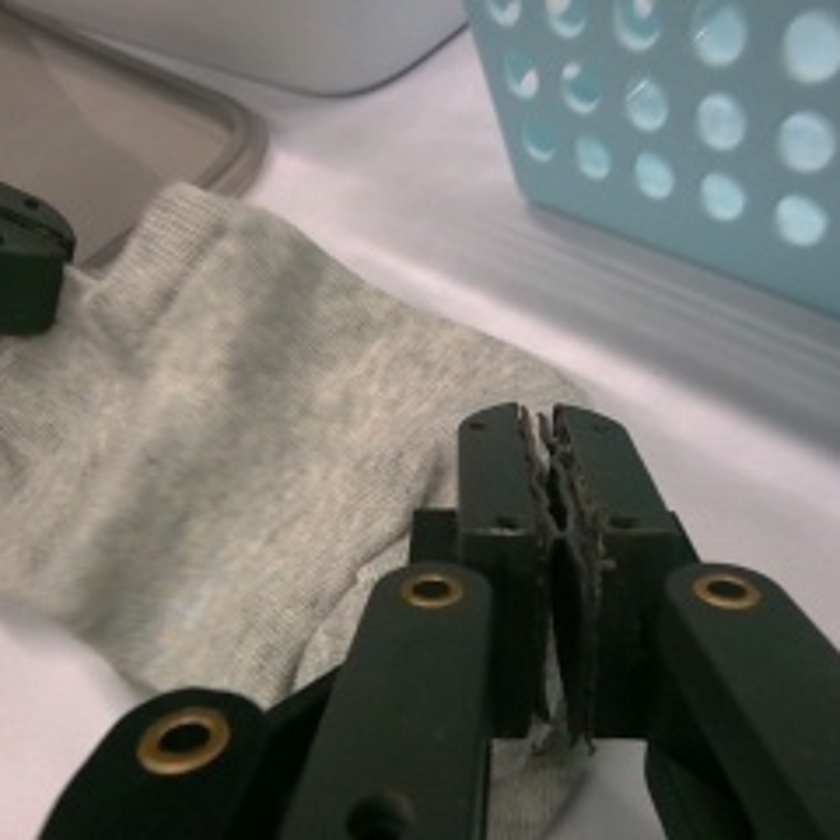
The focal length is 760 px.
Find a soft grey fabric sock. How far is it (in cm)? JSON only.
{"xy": [201, 446], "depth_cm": 14.2}
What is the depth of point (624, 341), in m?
0.152
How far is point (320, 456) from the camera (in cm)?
14.0
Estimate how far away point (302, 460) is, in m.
0.143
